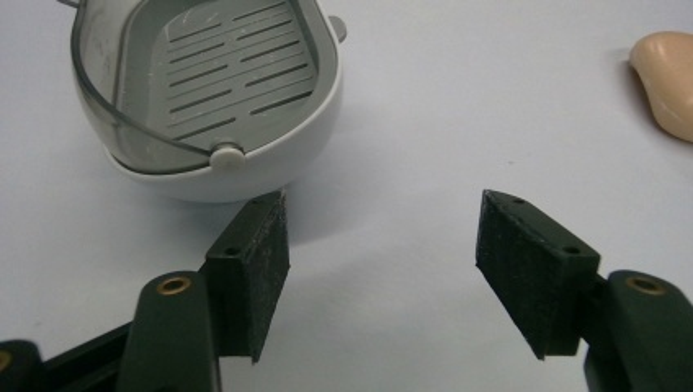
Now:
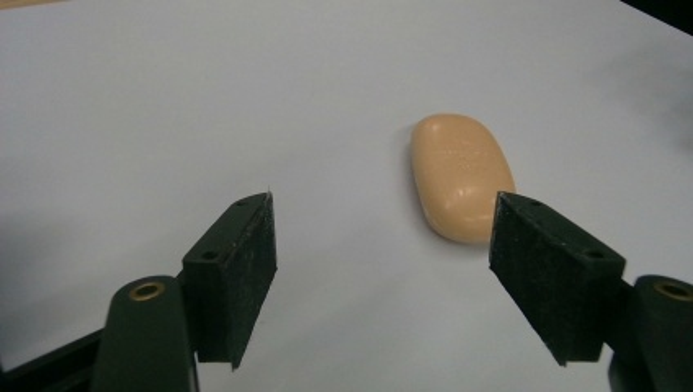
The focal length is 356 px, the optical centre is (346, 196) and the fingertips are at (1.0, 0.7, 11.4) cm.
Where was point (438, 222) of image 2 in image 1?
[679, 115]
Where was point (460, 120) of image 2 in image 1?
[686, 39]
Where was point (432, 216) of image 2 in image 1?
[671, 109]
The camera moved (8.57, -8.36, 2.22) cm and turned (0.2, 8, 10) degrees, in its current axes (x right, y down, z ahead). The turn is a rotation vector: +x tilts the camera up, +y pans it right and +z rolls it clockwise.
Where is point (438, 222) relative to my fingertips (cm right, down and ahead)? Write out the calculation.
Match in image 1: (679, 115)
Lens distortion: small
Corrected for the turn = (679, 115) rotated by (-0.2, -8, -10) degrees = (580, 78)
Disparity in y = 78 - 222 = -144 px
Pixels from centre = 78 - 196 = -118 px
Depth = (focal length * move down - pixels from centre * move ahead) / disparity = (356 * (-8.36) - (-118) * 2.22) / (-144) = (-2976.16 - (-261.96)) / (-144) = -2714.2 / (-144) = 18.8 cm
Right of the camera = (x - centre x) * depth / focal length = (438 - 346) * 18.8 / 356 = 4.9 cm
Down from the camera = (y - centre y) * depth / focal length = (222 - 196) * 18.8 / 356 = 1.4 cm
From the fingertips = (right, down, depth) - fingertips = (4.9, 1.4, 18.8) - (1.0, 0.7, 11.4) = (3.9, 0.7, 7.4) cm
Between the fingers? no
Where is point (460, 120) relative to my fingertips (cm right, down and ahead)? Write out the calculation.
Match in image 1: (686, 39)
Lens distortion: small
Corrected for the turn = (686, 39) rotated by (-0.2, -8, -10) degrees = (574, 10)
Disparity in x = 574 - 460 = 114 px
Pixels from centre = 574 - 346 = 228 px
Depth = (focal length * move right - pixels from centre * move ahead) / disparity = (356 * 8.57 - 228 * 2.22) / 114 = (3050.92 - 506.16) / 114 = 2544.76 / 114 = 22.3 cm
Right of the camera = (x - centre x) * depth / focal length = (460 - 346) * 22.3 / 356 = 7.1 cm
Down from the camera = (y - centre y) * depth / focal length = (120 - 196) * 22.3 / 356 = -4.8 cm
From the fingertips = (right, down, depth) - fingertips = (7.1, -4.8, 22.3) - (1.0, 0.7, 11.4) = (6.1, -5.5, 10.9) cm
Between the fingers? no
